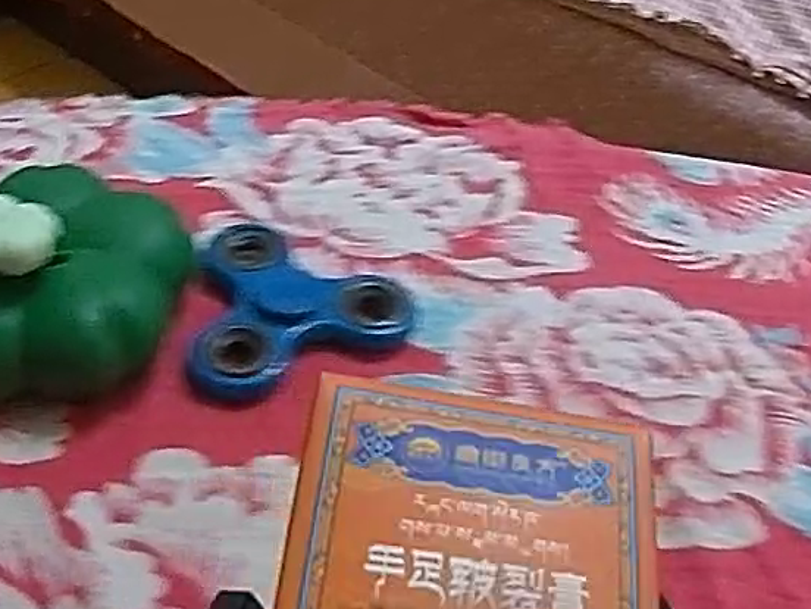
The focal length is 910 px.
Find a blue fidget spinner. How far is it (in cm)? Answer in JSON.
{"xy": [297, 333], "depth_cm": 26.2}
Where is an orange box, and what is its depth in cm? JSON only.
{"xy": [469, 587], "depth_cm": 9.8}
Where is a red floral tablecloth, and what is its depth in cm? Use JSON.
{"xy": [21, 587], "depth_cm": 19.4}
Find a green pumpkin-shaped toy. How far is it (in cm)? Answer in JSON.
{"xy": [41, 297], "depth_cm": 22.5}
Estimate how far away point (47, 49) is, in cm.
141.8
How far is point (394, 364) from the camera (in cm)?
26.9
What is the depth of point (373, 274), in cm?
28.3
